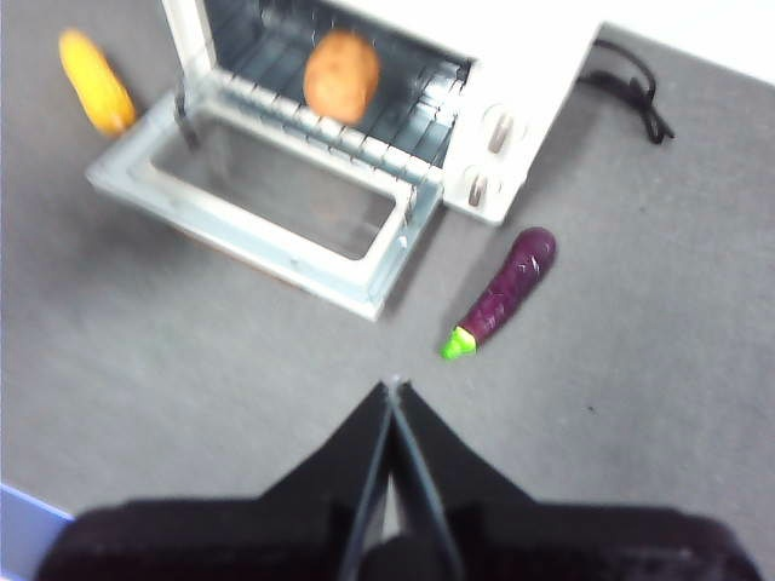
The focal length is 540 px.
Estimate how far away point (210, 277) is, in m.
0.517
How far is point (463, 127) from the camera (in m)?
0.463
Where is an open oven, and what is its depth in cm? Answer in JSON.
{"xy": [520, 85], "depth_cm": 40.5}
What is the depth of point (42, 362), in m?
0.463
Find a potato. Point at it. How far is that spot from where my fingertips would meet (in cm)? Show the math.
Where the fingertips would meet: at (396, 394), depth ≈ 13.4 cm
Potato: at (342, 75), depth ≈ 46.6 cm
Ahead = object depth − fingertip depth = 46.6 − 13.4 = 33.2 cm
Right of the fingertips ≈ -4.7 cm
Down from the fingertips ≈ -20.8 cm
Distance = √(ahead² + right² + down²) = √(33.2² + (-4.7)² + (-20.8)²) = 39.5 cm
